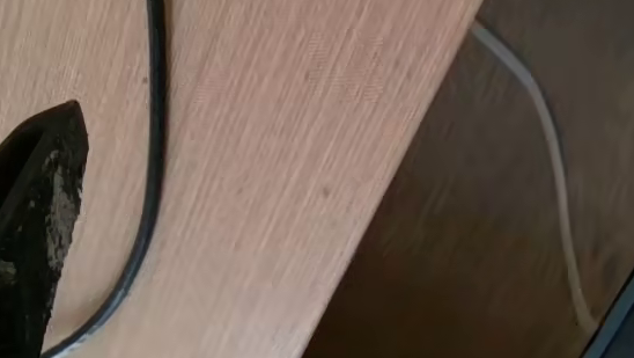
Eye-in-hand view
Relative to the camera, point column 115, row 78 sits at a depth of 26.1 cm.
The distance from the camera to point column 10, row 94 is 27.4 cm.
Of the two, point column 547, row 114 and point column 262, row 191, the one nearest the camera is point column 262, row 191.
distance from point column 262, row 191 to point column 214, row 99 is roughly 3.7 cm
